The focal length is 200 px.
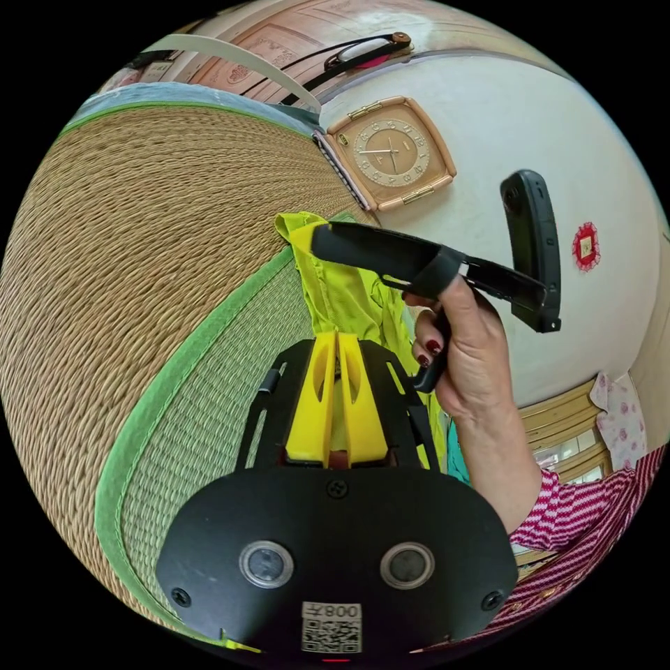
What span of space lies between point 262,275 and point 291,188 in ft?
0.672

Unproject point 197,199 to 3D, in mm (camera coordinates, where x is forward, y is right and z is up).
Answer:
(117, -122, 124)

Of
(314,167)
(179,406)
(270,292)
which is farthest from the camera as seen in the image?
(314,167)

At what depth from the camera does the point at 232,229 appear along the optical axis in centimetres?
14.7

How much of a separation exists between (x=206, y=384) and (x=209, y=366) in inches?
0.46

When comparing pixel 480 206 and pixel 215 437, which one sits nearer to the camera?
pixel 215 437

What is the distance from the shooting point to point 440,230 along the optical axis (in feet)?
2.282

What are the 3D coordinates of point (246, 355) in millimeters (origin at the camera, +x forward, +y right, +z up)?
(134, -66, -11)

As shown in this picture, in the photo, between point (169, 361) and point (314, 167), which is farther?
point (314, 167)

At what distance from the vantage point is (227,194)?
146mm

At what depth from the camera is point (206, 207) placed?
125 millimetres

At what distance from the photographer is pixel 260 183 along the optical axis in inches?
7.57

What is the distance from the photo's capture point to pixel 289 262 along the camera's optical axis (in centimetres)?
20.3

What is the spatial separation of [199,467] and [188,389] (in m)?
0.046

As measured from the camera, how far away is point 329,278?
9.57 inches

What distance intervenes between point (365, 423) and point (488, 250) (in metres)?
1.020

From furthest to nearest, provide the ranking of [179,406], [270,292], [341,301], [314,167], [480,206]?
[480,206] → [314,167] → [341,301] → [270,292] → [179,406]

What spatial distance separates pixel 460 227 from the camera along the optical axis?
654 mm

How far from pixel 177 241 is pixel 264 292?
3.34 inches

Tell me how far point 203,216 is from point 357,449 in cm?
19.6

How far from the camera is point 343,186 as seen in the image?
50.4 centimetres

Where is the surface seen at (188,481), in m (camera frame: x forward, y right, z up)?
(0.071, -0.083, -0.078)

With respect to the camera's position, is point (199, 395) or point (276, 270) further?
point (276, 270)
